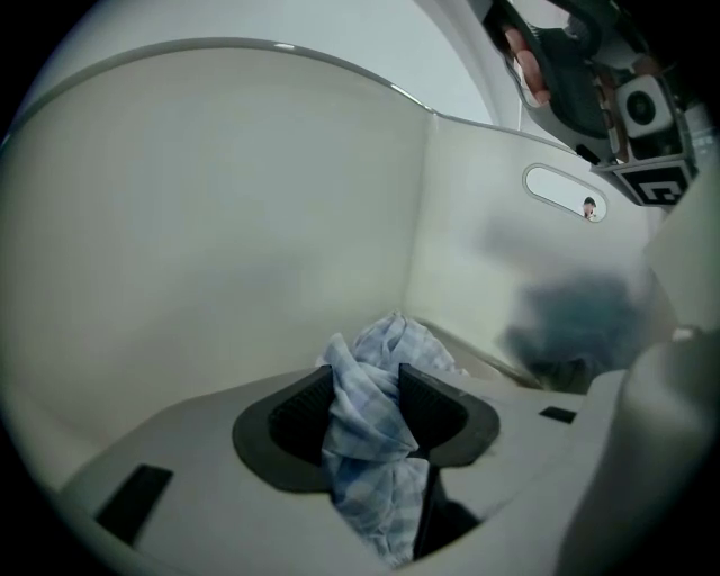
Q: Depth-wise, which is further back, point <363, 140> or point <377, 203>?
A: Comparing how far point <363, 140> and point <377, 203> are from the camera, the farther is point <377, 203>.
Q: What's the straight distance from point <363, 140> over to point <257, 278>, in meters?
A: Point <363, 140> and point <257, 278> are 0.316 metres apart.
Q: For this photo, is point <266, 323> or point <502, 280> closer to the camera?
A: Of point <266, 323> and point <502, 280>, the one in front from the camera's view is point <266, 323>.
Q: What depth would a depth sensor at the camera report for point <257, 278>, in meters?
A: From the viewpoint of this photo, point <257, 278> is 0.265 metres away.
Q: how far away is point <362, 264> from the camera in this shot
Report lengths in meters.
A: The camera's distance to point <362, 264> comes out to 0.386 metres.
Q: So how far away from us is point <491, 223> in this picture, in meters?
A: The estimated depth of point <491, 223> from the camera is 0.376 metres.
